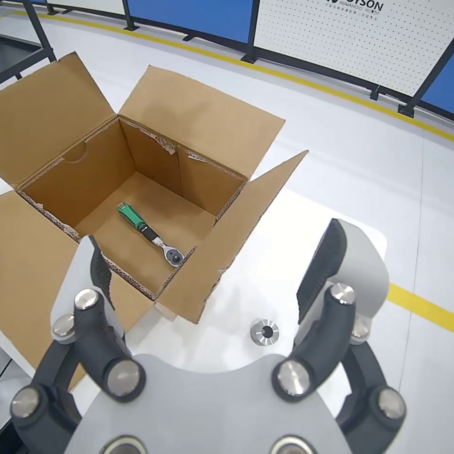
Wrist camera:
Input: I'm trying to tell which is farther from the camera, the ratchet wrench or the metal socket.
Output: ratchet wrench
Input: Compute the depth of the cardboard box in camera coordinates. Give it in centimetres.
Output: 28.9
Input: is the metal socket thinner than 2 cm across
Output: No
